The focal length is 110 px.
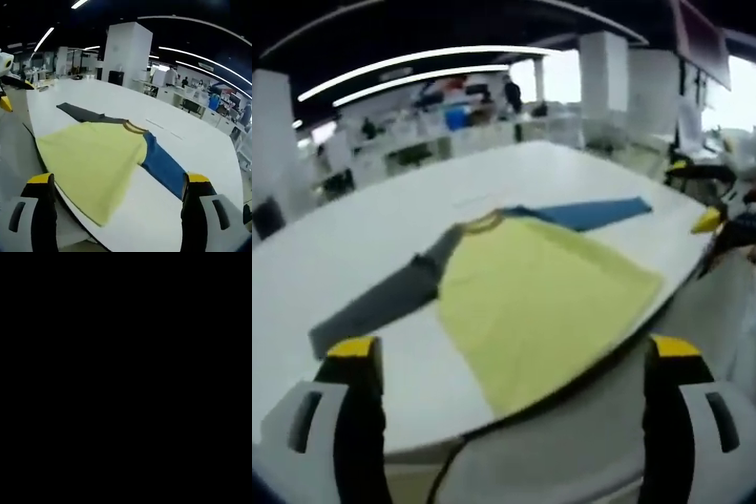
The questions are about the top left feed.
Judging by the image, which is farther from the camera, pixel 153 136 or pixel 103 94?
pixel 103 94

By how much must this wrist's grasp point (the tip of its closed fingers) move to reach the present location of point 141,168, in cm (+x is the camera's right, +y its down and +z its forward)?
(4.7, 8.2, 21.4)

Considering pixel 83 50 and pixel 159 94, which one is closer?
pixel 159 94

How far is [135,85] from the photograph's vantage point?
329.9 centimetres

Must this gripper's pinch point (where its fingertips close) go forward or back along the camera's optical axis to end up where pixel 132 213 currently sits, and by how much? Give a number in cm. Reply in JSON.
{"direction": "forward", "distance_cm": 7.7}

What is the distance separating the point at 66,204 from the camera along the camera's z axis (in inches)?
7.74

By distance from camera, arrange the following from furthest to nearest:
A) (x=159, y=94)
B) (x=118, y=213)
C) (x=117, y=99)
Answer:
(x=159, y=94)
(x=117, y=99)
(x=118, y=213)

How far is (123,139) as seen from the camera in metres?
0.454

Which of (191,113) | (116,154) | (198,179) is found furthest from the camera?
(191,113)

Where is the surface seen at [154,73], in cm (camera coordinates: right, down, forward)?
(70.7, -127.1, 241.8)

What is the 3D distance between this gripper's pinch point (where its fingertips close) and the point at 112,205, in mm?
160

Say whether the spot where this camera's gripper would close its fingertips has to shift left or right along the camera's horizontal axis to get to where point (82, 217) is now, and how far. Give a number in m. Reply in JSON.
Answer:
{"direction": "left", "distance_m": 0.096}

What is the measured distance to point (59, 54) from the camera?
4474 mm

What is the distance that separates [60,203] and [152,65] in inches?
273.72

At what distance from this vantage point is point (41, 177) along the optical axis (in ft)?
0.241

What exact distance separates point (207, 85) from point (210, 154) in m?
6.739

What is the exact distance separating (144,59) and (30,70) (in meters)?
5.698

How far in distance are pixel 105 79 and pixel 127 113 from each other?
10.170ft

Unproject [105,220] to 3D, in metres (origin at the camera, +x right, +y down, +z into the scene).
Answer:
(-0.040, 0.209, 0.175)

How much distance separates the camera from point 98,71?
3.622m

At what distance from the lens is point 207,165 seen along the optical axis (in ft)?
1.279

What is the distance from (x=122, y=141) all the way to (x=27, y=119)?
0.531 meters

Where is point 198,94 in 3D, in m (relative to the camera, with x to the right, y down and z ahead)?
(1.593, -0.689, 1.996)

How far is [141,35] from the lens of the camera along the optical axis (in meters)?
2.492

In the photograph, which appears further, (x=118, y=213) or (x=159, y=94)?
(x=159, y=94)

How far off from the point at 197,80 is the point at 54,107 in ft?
23.093

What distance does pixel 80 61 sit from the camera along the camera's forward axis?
554.1 cm
